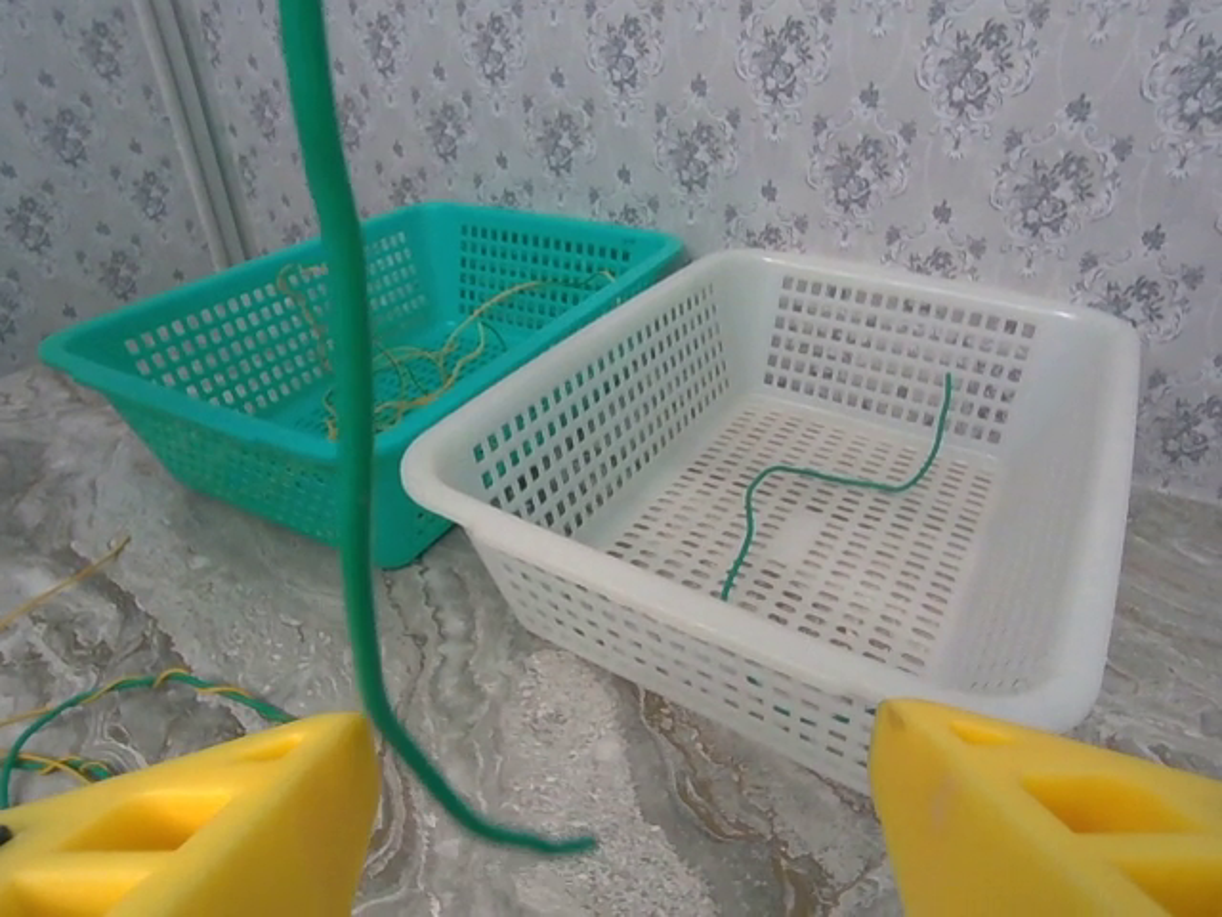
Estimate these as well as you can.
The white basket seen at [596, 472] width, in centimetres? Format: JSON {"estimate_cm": 26.7}
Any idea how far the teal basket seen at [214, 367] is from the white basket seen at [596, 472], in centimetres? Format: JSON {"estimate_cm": 28.1}
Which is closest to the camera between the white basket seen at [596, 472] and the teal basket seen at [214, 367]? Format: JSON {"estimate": "white basket"}
